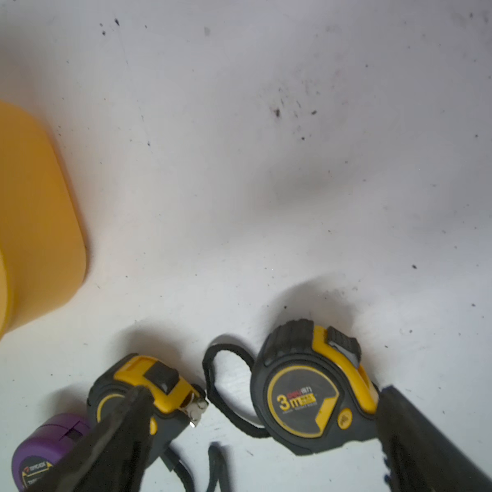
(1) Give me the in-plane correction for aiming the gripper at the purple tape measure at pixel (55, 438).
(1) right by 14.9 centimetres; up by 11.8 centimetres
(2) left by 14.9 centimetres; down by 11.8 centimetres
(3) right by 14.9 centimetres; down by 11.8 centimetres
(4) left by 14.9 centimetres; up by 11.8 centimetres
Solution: 2
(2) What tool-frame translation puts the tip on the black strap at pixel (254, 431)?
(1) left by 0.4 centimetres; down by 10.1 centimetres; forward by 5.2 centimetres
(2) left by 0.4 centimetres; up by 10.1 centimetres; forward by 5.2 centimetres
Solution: 1
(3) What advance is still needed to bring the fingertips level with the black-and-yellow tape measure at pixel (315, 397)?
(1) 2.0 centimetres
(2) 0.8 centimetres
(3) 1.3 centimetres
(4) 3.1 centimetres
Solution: 4
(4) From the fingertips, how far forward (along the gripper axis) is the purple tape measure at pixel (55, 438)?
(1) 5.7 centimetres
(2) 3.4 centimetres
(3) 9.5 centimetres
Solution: 1
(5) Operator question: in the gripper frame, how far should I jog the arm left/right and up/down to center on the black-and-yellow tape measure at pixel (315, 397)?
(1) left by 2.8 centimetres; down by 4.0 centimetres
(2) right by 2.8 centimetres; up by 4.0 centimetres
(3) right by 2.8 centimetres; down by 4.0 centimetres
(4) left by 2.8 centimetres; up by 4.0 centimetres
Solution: 3
